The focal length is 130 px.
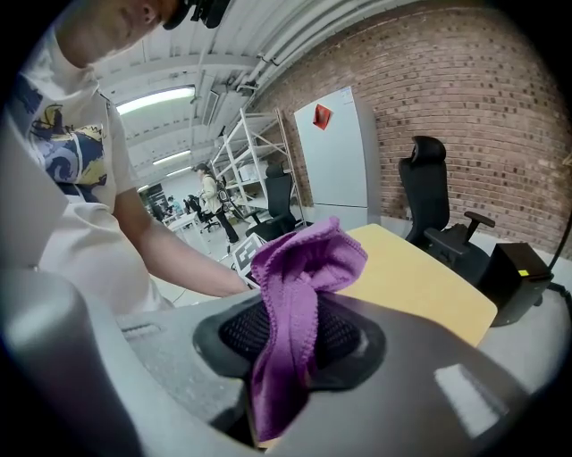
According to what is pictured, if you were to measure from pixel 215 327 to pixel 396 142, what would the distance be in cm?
152.0

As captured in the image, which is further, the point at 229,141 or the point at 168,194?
the point at 168,194

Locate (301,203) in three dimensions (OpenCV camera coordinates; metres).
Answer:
(0.184, -0.393, 2.254)

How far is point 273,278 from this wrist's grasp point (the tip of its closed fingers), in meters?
0.020

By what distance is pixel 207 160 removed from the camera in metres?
4.791

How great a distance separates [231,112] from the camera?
7.027 ft

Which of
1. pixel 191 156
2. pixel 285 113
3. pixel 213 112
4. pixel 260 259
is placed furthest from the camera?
pixel 191 156

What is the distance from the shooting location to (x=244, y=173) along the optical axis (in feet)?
6.816

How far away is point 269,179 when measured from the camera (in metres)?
1.621

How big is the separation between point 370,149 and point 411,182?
0.396 meters

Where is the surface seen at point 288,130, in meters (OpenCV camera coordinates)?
(-0.037, -1.410, 1.753)

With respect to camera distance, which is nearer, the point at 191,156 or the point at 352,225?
the point at 352,225

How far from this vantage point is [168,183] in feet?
12.846

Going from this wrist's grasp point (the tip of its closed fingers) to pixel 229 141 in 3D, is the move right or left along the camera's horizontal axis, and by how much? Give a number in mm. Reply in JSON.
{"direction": "left", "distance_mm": 1052}

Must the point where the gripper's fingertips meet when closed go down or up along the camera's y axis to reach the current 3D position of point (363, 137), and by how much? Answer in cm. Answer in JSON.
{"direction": "up", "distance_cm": 62.2}

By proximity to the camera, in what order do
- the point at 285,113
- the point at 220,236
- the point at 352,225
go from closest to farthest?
the point at 352,225 < the point at 285,113 < the point at 220,236

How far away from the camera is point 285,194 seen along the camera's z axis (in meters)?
1.432

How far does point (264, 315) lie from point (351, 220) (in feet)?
3.524

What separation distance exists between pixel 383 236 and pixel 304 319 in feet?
1.870

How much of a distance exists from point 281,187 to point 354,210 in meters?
0.831

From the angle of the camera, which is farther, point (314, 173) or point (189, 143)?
point (189, 143)

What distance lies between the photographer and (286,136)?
1825mm

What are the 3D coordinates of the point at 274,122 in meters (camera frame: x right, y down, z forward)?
(-0.245, -1.603, 1.786)

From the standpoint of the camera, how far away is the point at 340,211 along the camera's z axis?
3.500 feet

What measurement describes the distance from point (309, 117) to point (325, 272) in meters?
1.131

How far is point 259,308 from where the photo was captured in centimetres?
8.2

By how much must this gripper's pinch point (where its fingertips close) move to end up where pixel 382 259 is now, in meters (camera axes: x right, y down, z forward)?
(0.312, 0.057, 0.291)
